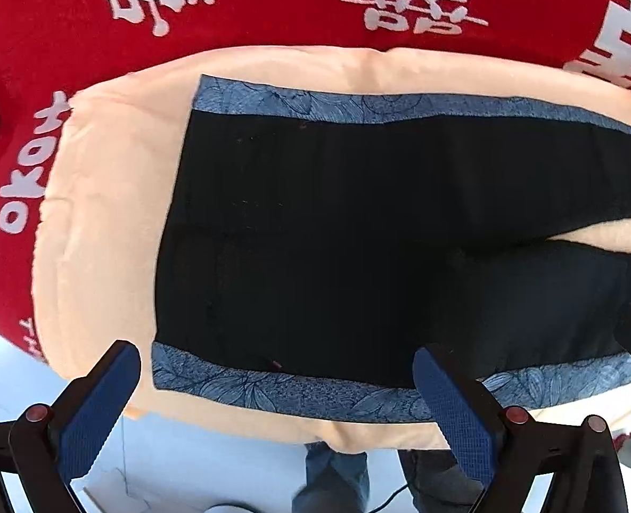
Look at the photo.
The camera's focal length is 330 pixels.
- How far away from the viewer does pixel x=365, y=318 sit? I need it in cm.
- The depth is 29.2 centimetres.
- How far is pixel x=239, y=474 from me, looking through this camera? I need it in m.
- It's about 0.728 metres away.
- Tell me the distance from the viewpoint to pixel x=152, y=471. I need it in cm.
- Approximately 74.2 centimetres.
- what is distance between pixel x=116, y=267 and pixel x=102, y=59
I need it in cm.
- Best guess: 35.6 centimetres.
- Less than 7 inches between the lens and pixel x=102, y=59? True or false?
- false
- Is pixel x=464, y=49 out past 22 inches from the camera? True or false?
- false
